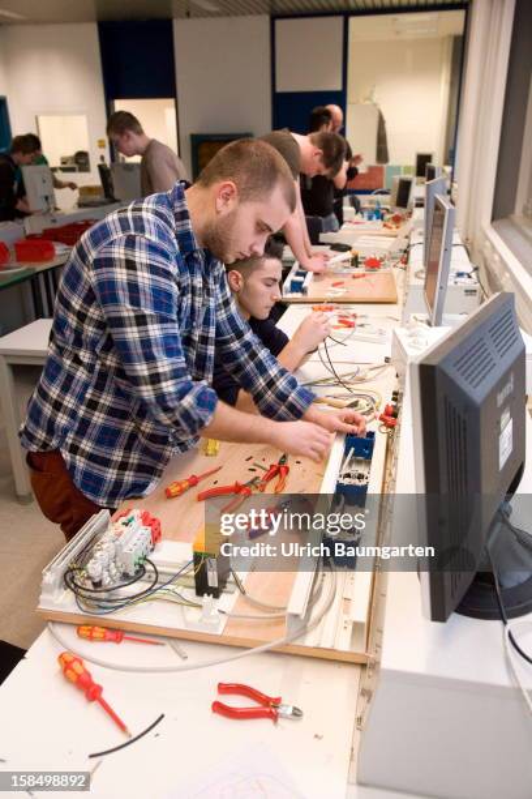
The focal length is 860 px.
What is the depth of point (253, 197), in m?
1.57
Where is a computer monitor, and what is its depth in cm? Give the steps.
Position in the image: (472, 462)
Edge pixels: (467, 614), (475, 311)
Apparent size = sqrt((475 - 467)**2 + (614 - 311)**2) = 303 px
Real size ~ 37.5 cm
Depth = focal length * real size / apparent size = 860 * 37.5 / 303 = 106.4 cm
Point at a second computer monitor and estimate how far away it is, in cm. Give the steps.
Position in the image: (438, 259)
Edge pixels: (433, 327), (443, 197)
Apparent size = sqrt((443 - 433)**2 + (327 - 197)**2) = 130 px
Real size ~ 32.9 cm
Depth = focal length * real size / apparent size = 860 * 32.9 / 130 = 217.6 cm
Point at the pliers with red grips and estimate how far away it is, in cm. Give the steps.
Position in the image: (258, 712)
Edge pixels: (213, 703), (301, 713)
Apparent size = sqrt((301 - 213)**2 + (713 - 703)**2) = 89 px
Real size ~ 12.5 cm
Depth = focal length * real size / apparent size = 860 * 12.5 / 89 = 120.8 cm
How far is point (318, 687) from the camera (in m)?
1.25
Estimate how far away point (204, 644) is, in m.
1.33
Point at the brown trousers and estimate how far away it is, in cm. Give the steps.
Position in the image: (59, 492)
Edge pixels: (34, 452), (80, 529)
Apparent size = sqrt((80 - 34)**2 + (529 - 452)**2) = 90 px
Real size ~ 18.5 cm
Depth = focal length * real size / apparent size = 860 * 18.5 / 90 = 176.8 cm
